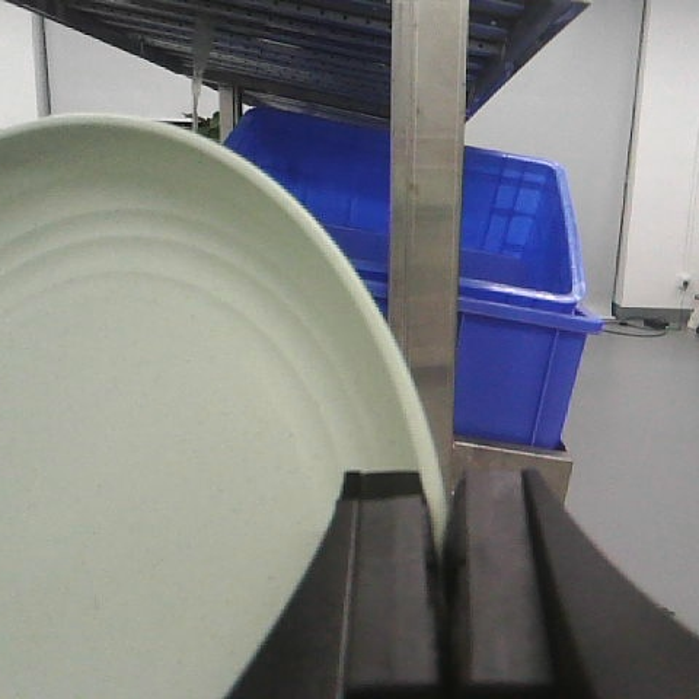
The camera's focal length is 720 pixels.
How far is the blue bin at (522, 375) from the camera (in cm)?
75.7
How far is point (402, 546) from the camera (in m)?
0.092
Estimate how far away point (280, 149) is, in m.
0.950
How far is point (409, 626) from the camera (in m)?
0.079
